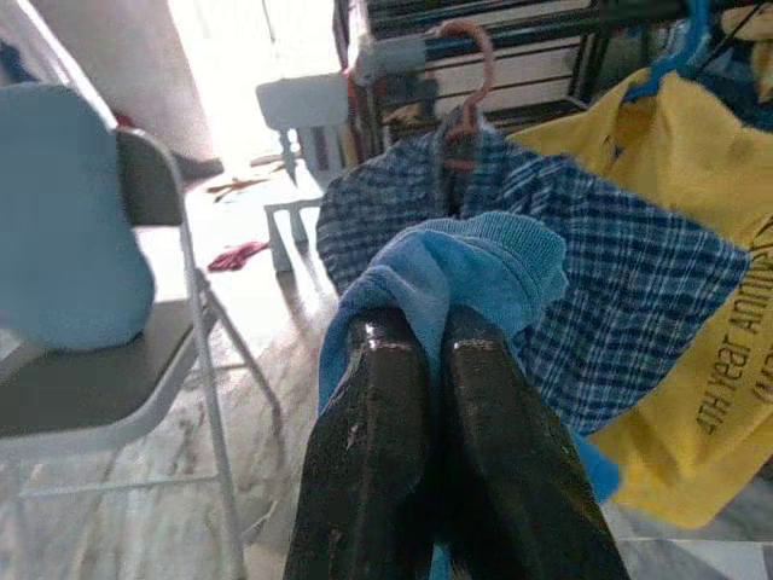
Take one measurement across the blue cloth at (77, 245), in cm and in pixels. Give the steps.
True span ≈ 42.3 cm
Endpoints: (77, 96), (77, 348)
Apparent span = 348 − 96 = 252 px
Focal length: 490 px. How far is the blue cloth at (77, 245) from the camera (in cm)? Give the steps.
Distance from the camera = focal length × true span ÷ apparent span = 490 × 42.3 ÷ 252 = 82.2 cm
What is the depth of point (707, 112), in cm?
38.1
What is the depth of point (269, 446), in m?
1.100
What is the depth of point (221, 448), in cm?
87.3
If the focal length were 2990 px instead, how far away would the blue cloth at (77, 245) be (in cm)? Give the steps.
Distance from the camera = focal length × true span ÷ apparent span = 2990 × 42.3 ÷ 252 = 501.9 cm
